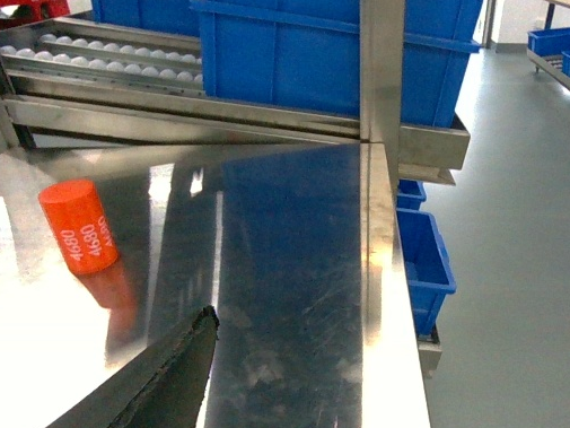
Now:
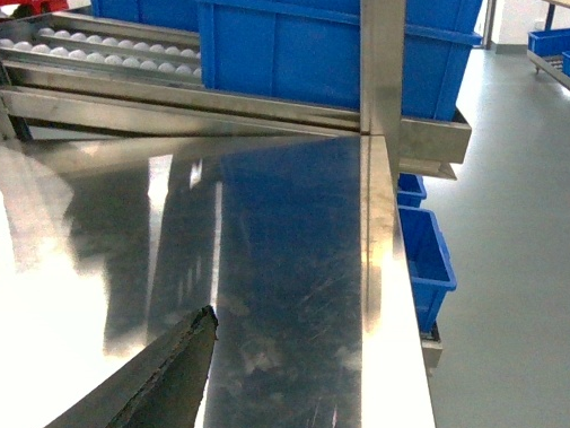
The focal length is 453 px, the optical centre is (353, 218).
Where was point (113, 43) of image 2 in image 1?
[115, 49]
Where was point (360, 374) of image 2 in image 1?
[360, 386]
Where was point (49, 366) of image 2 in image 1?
[57, 379]
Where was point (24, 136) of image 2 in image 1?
[28, 144]
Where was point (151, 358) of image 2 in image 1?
on the gripper
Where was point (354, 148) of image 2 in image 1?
[354, 156]
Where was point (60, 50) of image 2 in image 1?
[62, 56]
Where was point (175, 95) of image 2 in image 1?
[177, 103]
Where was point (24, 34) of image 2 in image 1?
[26, 40]
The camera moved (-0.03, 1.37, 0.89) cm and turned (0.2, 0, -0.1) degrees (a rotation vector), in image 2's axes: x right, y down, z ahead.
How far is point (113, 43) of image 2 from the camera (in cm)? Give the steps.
Same point in image 1: (115, 49)
Lens distortion: small
Corrected for the turn = (115, 49) rotated by (-0.2, 0, 0.1) degrees = (116, 50)
Disparity in y = 50 - 43 = 7 px, too small to triangulate
Depth by eye: about 106.9 cm
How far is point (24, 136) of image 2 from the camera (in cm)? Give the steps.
Same point in image 1: (28, 144)
Lens distortion: small
Corrected for the turn = (28, 144) rotated by (-0.2, 0, 0.1) degrees = (28, 145)
Disparity in y = 145 - 136 = 9 px, too small to triangulate
Depth by eye: about 75.8 cm
